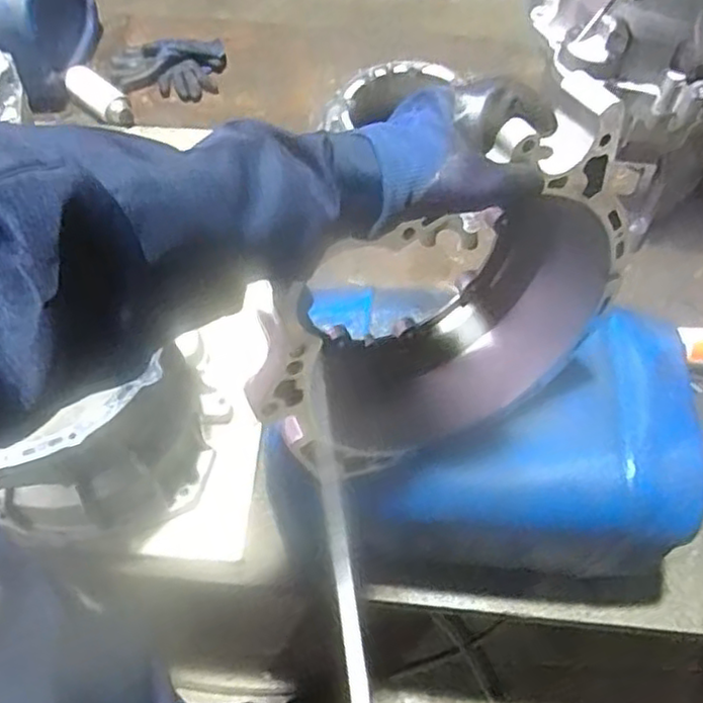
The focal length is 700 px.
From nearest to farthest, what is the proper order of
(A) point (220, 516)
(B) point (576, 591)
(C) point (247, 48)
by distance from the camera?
(B) point (576, 591) → (A) point (220, 516) → (C) point (247, 48)

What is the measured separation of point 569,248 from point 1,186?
506 mm

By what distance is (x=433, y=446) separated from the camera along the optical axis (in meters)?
0.694

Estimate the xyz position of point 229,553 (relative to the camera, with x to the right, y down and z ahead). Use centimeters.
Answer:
(-15.1, 25.0, 86.0)

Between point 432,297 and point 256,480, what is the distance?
13.00 inches

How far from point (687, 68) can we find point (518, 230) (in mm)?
414

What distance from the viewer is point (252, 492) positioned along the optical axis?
910mm

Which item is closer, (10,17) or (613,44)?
(613,44)

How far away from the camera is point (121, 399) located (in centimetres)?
69.3

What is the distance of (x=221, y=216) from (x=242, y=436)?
0.623 meters

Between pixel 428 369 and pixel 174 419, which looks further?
pixel 174 419

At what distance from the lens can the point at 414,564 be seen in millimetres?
737

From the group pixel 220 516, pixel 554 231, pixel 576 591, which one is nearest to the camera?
pixel 554 231

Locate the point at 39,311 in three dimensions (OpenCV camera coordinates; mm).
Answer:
(-117, -15, 262)

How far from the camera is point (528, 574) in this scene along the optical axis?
76.0 centimetres

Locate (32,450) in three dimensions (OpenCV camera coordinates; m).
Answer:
(-0.300, 0.093, 0.656)

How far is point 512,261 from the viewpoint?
0.691m

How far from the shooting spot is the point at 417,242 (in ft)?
3.755

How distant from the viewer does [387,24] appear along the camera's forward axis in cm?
230.7

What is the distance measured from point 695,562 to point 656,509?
242 mm

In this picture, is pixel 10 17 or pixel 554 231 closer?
pixel 554 231

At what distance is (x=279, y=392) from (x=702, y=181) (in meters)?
0.999

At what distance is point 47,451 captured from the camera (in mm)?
663
